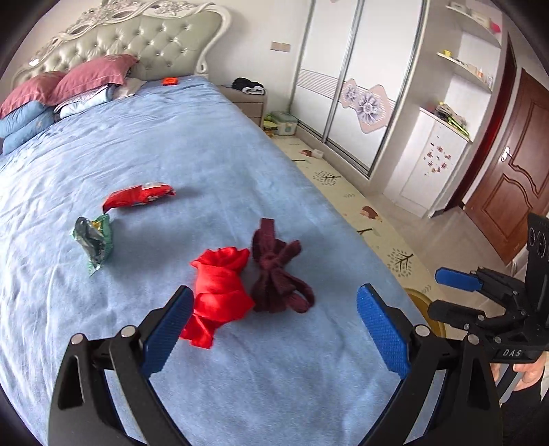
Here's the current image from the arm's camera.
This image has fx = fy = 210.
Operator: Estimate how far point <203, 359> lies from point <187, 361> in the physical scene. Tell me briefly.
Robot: 1.5 cm or so.
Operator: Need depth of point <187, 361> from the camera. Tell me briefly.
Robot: Roughly 14.0 cm from the viewpoint.
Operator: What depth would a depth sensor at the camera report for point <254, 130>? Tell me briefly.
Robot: Close to 51.7 cm.
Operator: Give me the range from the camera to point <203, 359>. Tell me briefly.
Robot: Approximately 14.6 cm.
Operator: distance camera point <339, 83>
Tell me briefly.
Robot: Roughly 128.9 cm.
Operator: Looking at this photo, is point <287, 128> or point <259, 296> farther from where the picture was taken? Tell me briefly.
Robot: Point <287, 128>.
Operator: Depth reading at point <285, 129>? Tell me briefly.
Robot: Roughly 184.4 cm from the viewpoint.
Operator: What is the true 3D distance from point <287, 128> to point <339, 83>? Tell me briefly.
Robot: Looks like 68.9 cm.
